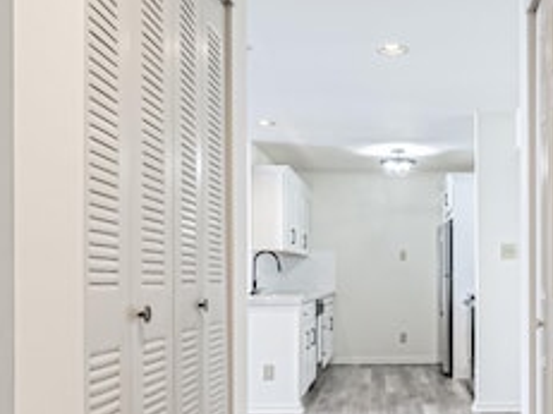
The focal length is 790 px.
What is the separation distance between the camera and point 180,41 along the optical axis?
2.20 meters

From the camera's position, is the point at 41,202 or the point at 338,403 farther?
the point at 338,403

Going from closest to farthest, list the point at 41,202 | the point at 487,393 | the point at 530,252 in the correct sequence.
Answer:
the point at 41,202
the point at 530,252
the point at 487,393

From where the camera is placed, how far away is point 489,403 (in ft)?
20.0

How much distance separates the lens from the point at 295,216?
325 inches

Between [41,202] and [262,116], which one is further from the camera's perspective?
[262,116]

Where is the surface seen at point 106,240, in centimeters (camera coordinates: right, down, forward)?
(-32, 7, 161)

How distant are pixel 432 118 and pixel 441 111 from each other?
0.30 metres

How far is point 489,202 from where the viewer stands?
6174 millimetres

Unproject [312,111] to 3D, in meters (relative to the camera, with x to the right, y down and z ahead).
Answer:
(0.31, -0.74, 6.32)

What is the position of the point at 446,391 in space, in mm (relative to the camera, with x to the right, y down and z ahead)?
(1610, 1746, 7256)

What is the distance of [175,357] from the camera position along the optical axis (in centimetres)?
206

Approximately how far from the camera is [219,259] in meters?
2.60

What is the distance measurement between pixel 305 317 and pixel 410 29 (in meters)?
3.27

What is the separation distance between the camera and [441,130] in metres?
6.97

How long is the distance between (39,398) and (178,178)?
97 centimetres

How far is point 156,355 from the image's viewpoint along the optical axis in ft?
6.25

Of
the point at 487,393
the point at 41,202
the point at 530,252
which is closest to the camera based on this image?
the point at 41,202

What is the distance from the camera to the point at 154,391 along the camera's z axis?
6.17ft

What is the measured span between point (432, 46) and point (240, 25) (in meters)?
1.86

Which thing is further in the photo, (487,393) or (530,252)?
(487,393)

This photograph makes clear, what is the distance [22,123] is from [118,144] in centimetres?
48

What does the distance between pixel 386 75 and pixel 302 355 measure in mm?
2612
